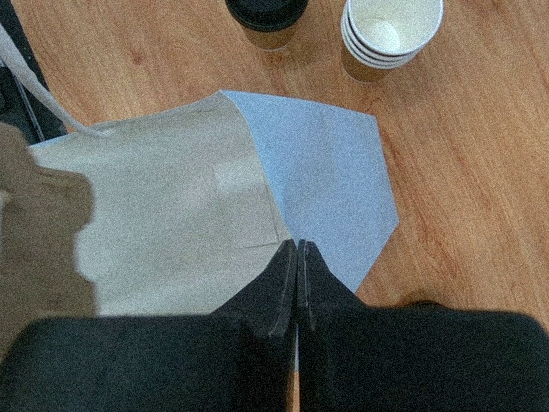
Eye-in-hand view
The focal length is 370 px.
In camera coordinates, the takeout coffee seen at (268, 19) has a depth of 36.8 cm.
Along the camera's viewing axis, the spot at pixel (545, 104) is 45.4 cm out.
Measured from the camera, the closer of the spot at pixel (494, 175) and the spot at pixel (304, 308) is the spot at pixel (304, 308).
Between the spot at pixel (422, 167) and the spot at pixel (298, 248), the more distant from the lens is the spot at pixel (422, 167).
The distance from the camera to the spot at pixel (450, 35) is 45.7 cm.
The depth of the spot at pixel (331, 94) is 46.1 cm.
